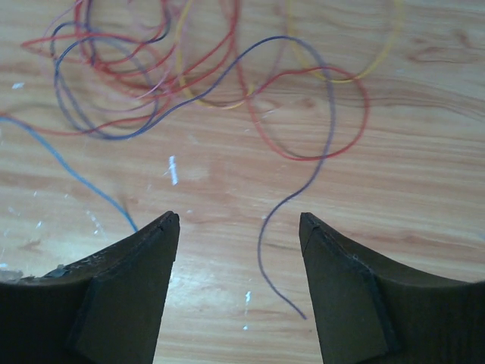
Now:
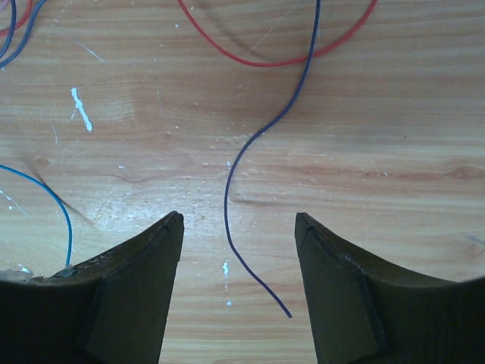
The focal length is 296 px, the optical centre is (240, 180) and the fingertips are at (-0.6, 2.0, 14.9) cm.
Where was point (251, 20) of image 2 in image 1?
[291, 133]
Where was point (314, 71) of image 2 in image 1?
[325, 166]
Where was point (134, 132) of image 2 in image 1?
[204, 189]
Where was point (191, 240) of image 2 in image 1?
[226, 271]
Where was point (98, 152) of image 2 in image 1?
[176, 199]
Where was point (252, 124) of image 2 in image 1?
[283, 193]
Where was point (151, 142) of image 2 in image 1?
[215, 197]
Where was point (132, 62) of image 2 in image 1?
[214, 146]
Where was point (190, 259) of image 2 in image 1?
[223, 287]
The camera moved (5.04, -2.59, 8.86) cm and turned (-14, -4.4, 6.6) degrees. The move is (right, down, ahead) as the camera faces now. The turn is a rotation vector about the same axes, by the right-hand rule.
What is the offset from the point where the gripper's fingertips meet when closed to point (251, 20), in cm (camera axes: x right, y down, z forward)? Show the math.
In image 1: (291, 133)
Lens distortion: small
Without the rotation = (291, 133) rotated by (14, 4.4, -6.6) degrees = (309, 45)
Shift in x = 309 − 251 = 58 px
Pixels from centre = 309 − 240 = 69 px
Depth = (focal length × move right − pixels from centre × move ahead) ÷ shift = (296 × 5.04 − 69 × 8.86) ÷ 58 = (1491.84 − 611.34) ÷ 58 = 880.5 ÷ 58 = 15.2 cm
Right of the camera = (x − centre x) × depth ÷ focal length = (251 − 240) × 15.2 ÷ 296 = 0.6 cm
Down from the camera = (y − centre y) × depth ÷ focal length = (20 − 180) × 15.2 ÷ 296 = -8.2 cm
From the fingertips = (right, down, depth) − fingertips = (0.6, -8.2, 15.2) − (-0.6, 2.0, 14.9) = (1.2, -10.2, 0.3) cm
If I closed now, would that point be between the fingertips? no
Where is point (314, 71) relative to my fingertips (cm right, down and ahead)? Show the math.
In image 1: (325, 166)
Lens distortion: small
Without the rotation = (325, 166) rotated by (14, 4.4, -6.6) degrees = (348, 78)
Shift in x = 348 − 314 = 34 px
Pixels from centre = 348 − 240 = 108 px
Depth = (focal length × move right − pixels from centre × move ahead) ÷ shift = (296 × 5.04 − 108 × 8.86) ÷ 34 = (1491.84 − 956.88) ÷ 34 = 534.96 ÷ 34 = 15.7 cm
Right of the camera = (x − centre x) × depth ÷ focal length = (314 − 240) × 15.7 ÷ 296 = 3.9 cm
Down from the camera = (y − centre y) × depth ÷ focal length = (71 − 180) × 15.7 ÷ 296 = -5.8 cm
From the fingertips = (right, down, depth) − fingertips = (3.9, -5.8, 15.7) − (-0.6, 2.0, 14.9) = (4.5, -7.8, 0.8) cm
If I closed now, would that point be between the fingertips? no
